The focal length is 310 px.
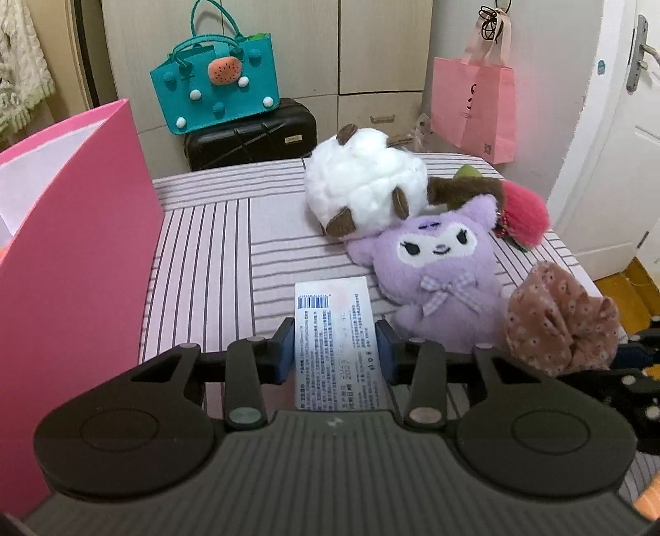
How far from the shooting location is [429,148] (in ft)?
3.250

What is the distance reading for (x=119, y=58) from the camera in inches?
22.17

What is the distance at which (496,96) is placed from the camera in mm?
582

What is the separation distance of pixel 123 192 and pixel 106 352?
97 mm

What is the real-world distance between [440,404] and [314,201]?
0.498 feet

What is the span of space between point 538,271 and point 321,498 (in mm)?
136

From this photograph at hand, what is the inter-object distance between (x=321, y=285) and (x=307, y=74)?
0.875 metres

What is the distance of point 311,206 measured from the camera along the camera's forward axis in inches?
7.79

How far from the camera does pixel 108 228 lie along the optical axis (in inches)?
5.24

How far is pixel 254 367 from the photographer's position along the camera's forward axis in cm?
8.3

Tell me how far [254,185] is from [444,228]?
171mm

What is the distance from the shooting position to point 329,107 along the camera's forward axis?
0.927 metres

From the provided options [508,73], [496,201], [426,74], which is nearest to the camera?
[496,201]

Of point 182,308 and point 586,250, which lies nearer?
point 182,308

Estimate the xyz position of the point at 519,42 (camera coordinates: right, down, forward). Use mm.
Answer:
(458, -522, 513)

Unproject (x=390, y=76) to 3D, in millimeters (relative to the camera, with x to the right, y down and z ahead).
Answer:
(196, -606, 905)

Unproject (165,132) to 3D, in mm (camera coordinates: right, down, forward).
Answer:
(-502, -369, 778)

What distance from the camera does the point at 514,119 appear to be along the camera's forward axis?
1.992 ft

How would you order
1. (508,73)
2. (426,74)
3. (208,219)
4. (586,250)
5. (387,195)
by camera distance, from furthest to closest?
(426,74)
(586,250)
(508,73)
(208,219)
(387,195)

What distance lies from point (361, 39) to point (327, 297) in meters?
0.942

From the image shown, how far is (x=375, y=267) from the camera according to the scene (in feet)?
0.586

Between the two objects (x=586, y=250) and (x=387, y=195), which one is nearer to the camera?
(x=387, y=195)

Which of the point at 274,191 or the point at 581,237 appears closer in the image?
the point at 274,191
